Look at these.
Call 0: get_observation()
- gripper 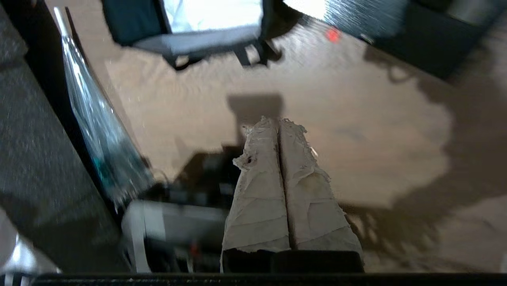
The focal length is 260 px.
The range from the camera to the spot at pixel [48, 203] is 691 millimeters.
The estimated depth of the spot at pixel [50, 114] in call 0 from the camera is 696 millimeters.
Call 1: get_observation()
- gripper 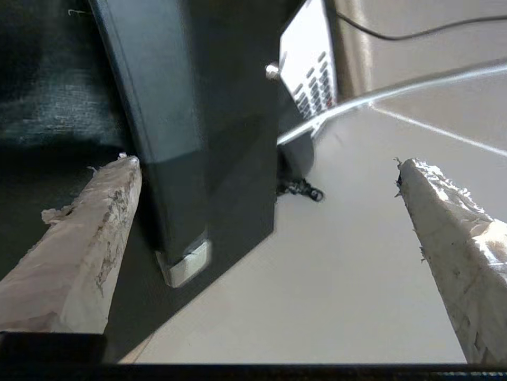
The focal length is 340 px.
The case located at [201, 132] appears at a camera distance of 151 millimeters.
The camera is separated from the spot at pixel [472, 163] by 431 millimeters.
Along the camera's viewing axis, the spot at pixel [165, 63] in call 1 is 123 millimeters out.
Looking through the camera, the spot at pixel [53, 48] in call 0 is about 724 millimeters away.
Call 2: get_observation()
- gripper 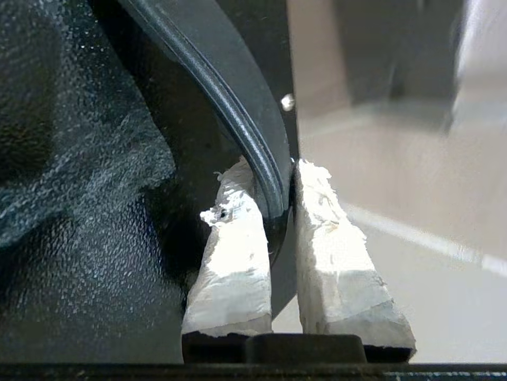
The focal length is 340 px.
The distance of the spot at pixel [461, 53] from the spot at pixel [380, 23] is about 58 millimeters.
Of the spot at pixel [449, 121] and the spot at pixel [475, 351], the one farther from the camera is the spot at pixel [475, 351].
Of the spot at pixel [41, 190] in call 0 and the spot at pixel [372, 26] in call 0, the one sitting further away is the spot at pixel [41, 190] in call 0.
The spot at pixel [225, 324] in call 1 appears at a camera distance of 458 millimeters.
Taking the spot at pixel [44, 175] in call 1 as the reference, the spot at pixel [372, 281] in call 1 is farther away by 305 millimeters.
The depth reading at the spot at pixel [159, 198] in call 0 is 548 millimeters.
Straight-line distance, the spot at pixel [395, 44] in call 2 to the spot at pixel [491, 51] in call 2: 59 millimeters.
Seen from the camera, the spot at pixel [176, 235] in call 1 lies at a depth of 165 millimeters.
